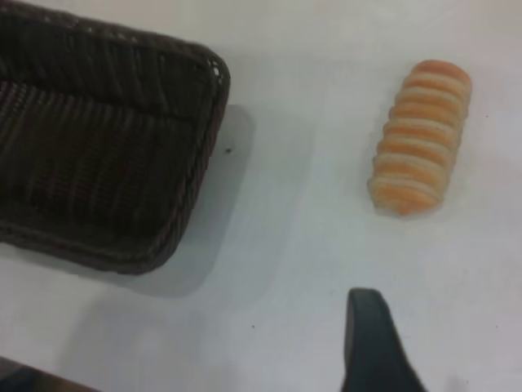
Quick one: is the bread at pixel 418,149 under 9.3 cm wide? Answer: Yes.
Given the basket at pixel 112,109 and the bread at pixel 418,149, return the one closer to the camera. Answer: bread
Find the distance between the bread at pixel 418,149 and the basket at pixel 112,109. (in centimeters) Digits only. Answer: 30.6
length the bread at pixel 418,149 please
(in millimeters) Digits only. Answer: 142
